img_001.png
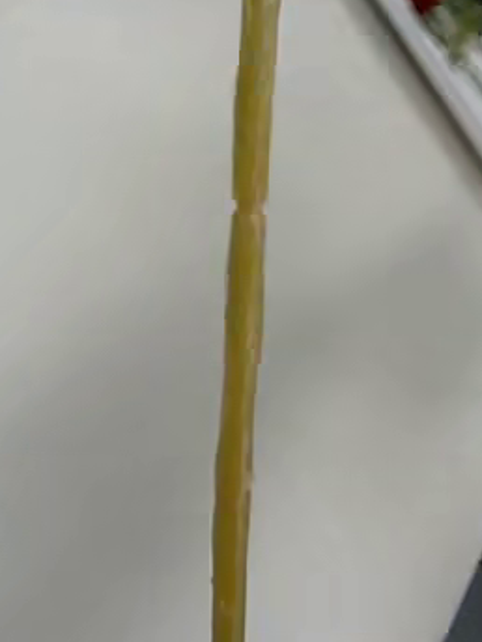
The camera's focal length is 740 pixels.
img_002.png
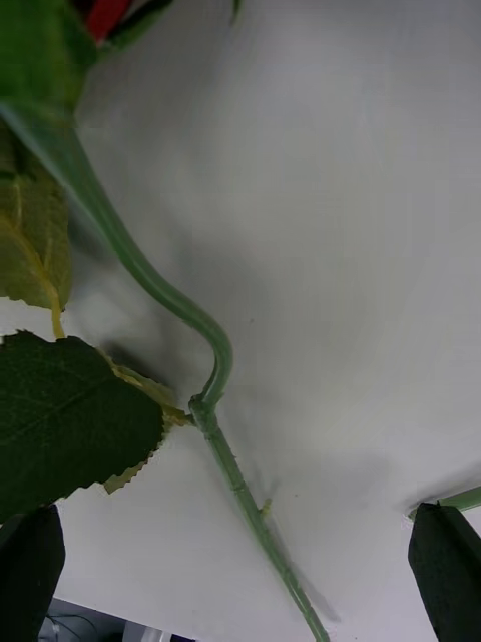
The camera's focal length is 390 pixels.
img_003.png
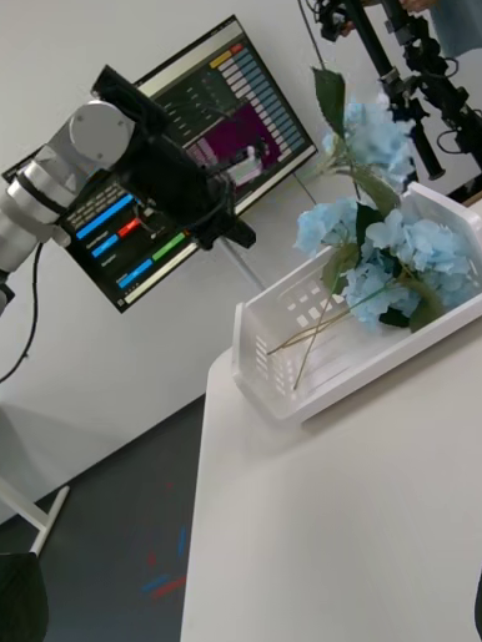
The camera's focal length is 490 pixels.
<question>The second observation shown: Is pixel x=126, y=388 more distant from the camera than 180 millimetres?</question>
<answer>no</answer>
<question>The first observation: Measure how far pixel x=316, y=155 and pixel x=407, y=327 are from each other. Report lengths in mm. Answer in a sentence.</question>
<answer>As the crow flies, pixel x=316, y=155 to pixel x=407, y=327 is 174 millimetres.</answer>
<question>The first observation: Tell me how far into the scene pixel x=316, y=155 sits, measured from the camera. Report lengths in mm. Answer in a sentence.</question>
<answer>Pixel x=316, y=155 appears at a camera distance of 655 millimetres.</answer>
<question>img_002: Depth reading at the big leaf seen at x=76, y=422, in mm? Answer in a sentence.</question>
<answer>In camera coordinates, the big leaf seen at x=76, y=422 has a depth of 70 millimetres.</answer>
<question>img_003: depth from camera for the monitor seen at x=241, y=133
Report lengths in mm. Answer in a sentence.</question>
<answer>The camera's distance to the monitor seen at x=241, y=133 comes out to 2065 millimetres.</answer>
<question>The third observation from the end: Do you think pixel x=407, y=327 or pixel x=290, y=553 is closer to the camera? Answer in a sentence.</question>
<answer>Of pixel x=290, y=553 and pixel x=407, y=327, the one nearer the lens is pixel x=290, y=553.</answer>
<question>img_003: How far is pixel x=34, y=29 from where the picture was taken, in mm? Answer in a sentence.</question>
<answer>Pixel x=34, y=29 has a depth from the camera of 2036 millimetres.</answer>
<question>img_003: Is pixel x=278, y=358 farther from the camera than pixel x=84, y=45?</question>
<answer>no</answer>
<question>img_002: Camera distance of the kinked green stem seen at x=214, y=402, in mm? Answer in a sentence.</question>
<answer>The distance between the lens and the kinked green stem seen at x=214, y=402 is 123 millimetres.</answer>
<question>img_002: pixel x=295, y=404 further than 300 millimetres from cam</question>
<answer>no</answer>
